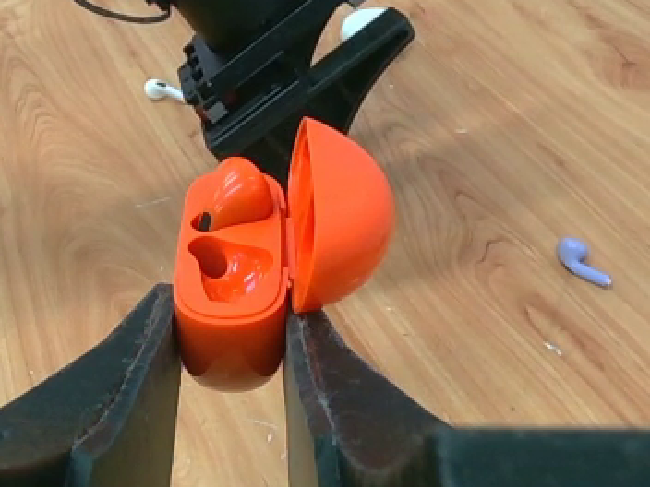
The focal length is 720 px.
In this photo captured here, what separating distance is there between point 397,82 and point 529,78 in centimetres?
8.9

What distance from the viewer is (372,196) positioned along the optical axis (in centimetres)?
12.6

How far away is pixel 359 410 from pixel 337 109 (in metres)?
0.250

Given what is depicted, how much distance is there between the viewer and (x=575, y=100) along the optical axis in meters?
0.484

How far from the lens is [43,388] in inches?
3.57

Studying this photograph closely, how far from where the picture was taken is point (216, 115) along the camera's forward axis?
0.311 meters

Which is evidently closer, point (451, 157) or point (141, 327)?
point (141, 327)

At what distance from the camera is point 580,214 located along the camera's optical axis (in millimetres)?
416

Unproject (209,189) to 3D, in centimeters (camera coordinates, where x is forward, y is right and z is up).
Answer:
(14.4, -2.3, 1.1)

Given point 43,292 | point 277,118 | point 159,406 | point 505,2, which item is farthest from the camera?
point 505,2

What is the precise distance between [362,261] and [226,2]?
8.45 inches

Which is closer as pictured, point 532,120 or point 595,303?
point 595,303

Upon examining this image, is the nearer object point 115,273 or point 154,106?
point 115,273

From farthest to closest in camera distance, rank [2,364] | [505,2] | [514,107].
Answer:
[505,2]
[514,107]
[2,364]

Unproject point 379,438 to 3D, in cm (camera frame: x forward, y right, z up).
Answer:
(7.6, 0.6, -2.0)

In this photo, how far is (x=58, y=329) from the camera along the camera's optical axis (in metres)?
0.367

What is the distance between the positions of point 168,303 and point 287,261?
0.077 feet

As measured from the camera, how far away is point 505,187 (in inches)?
17.02

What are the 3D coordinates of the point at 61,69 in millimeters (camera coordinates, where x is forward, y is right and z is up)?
(525, -200, 132)

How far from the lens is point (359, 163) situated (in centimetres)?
13.0

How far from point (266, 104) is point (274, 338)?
0.625ft

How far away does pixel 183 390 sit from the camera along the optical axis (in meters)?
0.343

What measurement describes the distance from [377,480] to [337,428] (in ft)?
0.111
